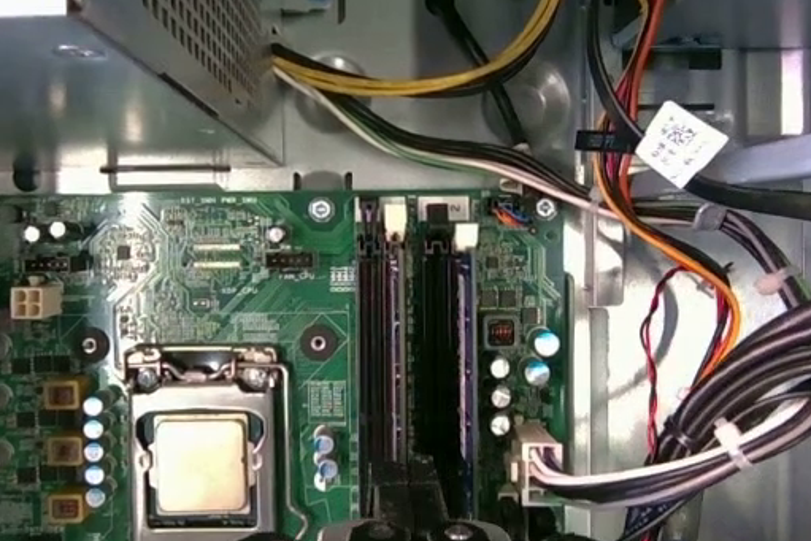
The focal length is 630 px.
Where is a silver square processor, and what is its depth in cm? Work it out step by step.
Pixel: (200, 449)
Endpoints: (199, 414), (199, 514)
Apparent span = 514 - 414 = 100 px
Actual span ~ 3.2 cm
Distance from the camera = focal length * actual span / apparent span = 630 * 3.2 / 100 = 20.2 cm
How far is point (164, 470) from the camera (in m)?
0.199
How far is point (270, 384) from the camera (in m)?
0.202
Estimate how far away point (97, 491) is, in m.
0.198
